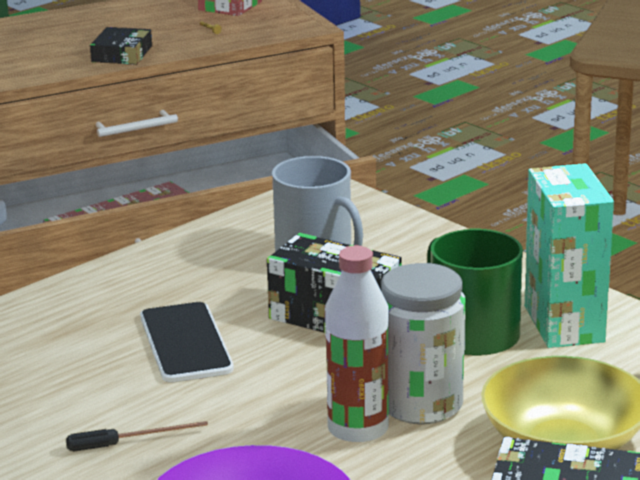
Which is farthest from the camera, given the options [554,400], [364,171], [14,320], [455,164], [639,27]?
[455,164]

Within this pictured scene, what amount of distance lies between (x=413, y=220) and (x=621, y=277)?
129.7 cm

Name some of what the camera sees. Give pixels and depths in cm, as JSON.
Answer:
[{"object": "mug", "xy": [485, 285], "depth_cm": 180.4}]

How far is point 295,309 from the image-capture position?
1.89 metres

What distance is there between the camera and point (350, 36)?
14.848 ft

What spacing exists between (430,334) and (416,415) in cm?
8.7

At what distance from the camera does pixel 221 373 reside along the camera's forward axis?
5.942 feet

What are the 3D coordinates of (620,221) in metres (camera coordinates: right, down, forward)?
(0.581, -0.036, 3.551)

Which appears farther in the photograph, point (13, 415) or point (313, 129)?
point (313, 129)

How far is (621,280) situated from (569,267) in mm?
1548

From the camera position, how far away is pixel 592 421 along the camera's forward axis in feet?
5.62

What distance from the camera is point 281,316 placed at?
1.91 m

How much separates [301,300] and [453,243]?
16.6 centimetres

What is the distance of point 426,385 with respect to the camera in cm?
169.9

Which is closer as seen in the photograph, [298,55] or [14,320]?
[14,320]

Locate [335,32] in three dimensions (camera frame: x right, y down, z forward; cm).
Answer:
(2.3, -30.6, 270.9)

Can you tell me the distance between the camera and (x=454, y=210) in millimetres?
3611

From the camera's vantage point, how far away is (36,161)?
8.438 ft
